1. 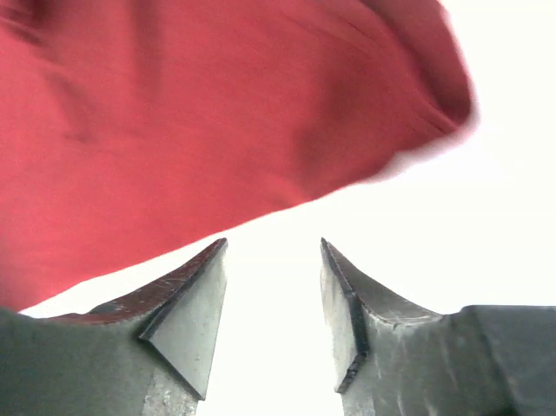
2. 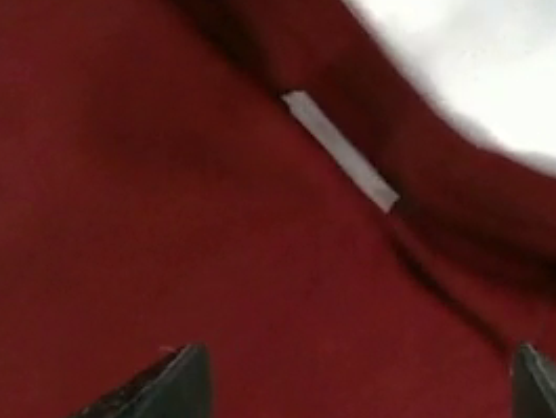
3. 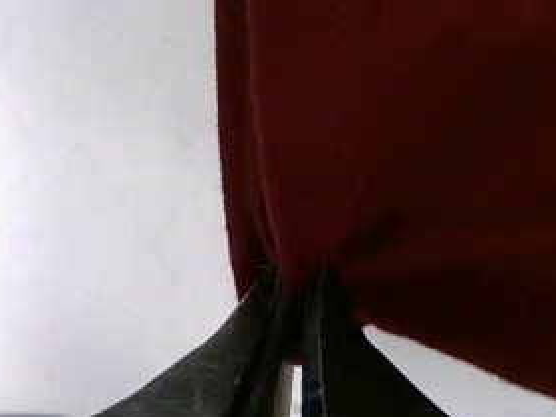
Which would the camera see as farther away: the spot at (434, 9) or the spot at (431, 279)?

the spot at (431, 279)

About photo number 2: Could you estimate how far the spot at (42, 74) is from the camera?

roughly 0.22 m

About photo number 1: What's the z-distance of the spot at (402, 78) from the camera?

roughly 0.15 m

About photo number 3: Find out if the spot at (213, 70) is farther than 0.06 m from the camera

yep

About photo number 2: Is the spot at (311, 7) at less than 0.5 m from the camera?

yep

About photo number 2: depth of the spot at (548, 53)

roughly 0.21 m

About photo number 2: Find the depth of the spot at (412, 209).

roughly 0.22 m

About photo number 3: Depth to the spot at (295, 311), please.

roughly 0.12 m

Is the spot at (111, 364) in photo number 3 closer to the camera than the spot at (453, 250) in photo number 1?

nope

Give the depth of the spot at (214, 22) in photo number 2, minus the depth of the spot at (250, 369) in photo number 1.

-0.06 m

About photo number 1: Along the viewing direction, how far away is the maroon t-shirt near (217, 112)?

roughly 0.19 m

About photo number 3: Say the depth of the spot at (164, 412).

roughly 0.08 m

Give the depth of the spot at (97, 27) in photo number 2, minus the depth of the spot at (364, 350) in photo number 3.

0.11 m

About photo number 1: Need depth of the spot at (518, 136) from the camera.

roughly 0.14 m

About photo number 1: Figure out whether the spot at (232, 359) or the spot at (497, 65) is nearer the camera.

the spot at (497, 65)

